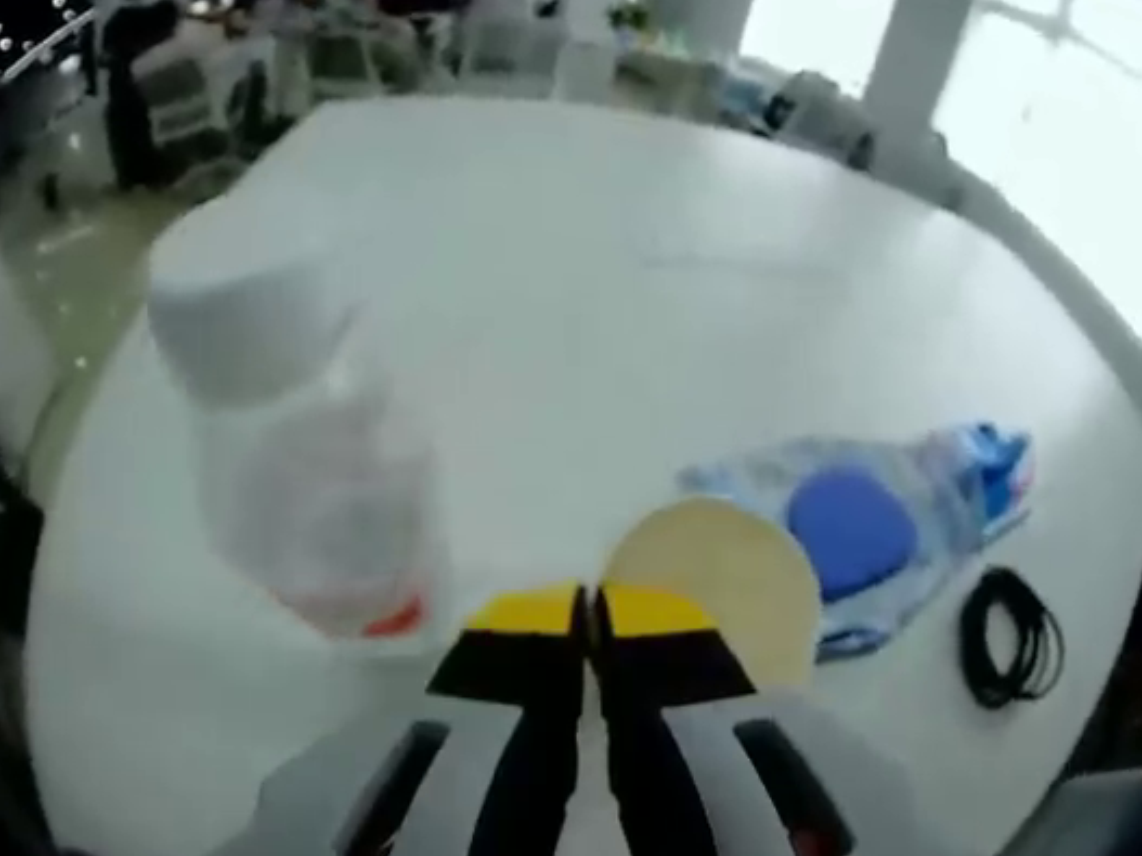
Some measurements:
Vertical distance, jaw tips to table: 8.0 cm
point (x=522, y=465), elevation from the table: 0.0 cm
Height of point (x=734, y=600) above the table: 9.5 cm
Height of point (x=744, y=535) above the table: 10.1 cm
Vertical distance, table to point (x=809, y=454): 1.8 cm
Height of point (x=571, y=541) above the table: 0.0 cm
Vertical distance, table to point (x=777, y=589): 9.6 cm
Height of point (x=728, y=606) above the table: 9.5 cm
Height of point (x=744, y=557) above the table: 9.9 cm
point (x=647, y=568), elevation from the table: 9.9 cm
